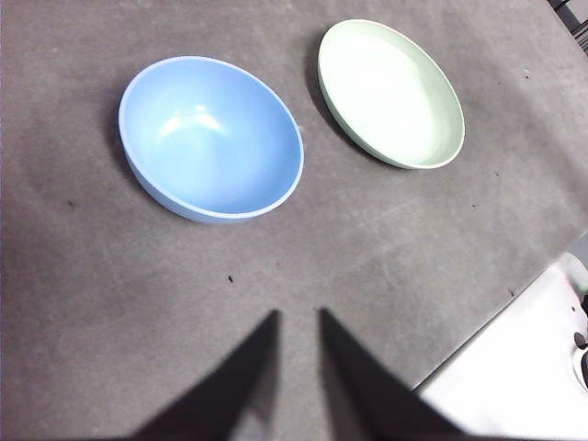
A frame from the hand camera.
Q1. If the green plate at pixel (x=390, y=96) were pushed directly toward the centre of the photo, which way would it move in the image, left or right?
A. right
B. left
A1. B

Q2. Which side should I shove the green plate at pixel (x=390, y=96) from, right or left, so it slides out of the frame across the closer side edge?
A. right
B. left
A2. B

